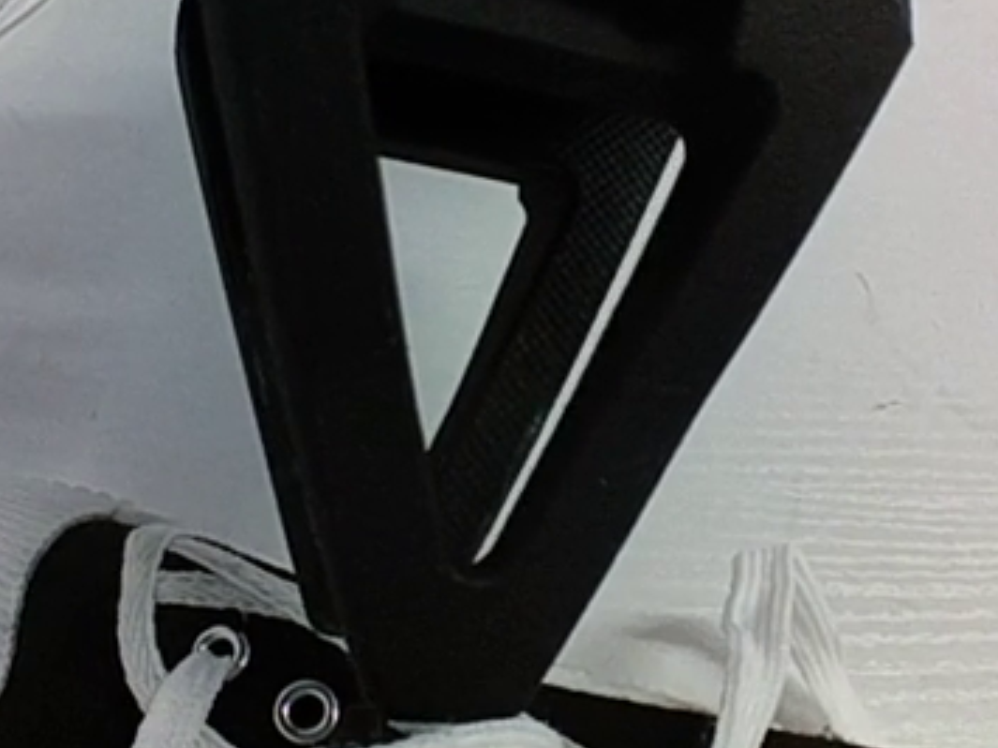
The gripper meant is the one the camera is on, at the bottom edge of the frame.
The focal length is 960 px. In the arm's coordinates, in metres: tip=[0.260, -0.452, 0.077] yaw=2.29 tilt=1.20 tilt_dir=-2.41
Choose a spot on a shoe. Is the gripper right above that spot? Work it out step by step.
Shoe: pixel (68, 704)
Spot straight below the gripper: (420, 735)
Gap right in the picture ~ -0.052 m
Gap up in the picture ~ 0.010 m
Picture right, in the arm's axes = (cos(yaw), sin(yaw)) = (cos(2.29), sin(2.29)) = (-0.659, 0.752)
Picture up, in the arm's axes = (-sin(yaw), cos(yaw)) = (-0.752, -0.659)
Move = gap right * picture right + gap up * picture up = -0.052 * (-0.659, 0.752) + 0.010 * (-0.752, -0.659) = (0.027, -0.046) m
Goal = tip + move = (0.260, -0.452) + (0.027, -0.046) = (0.287, -0.498) m
Length of the move = sqrt(0.027**2 + (-0.046)**2) = 0.053 m
Lined up (within 0.02 m)? 0.053 >= 0.02, so no
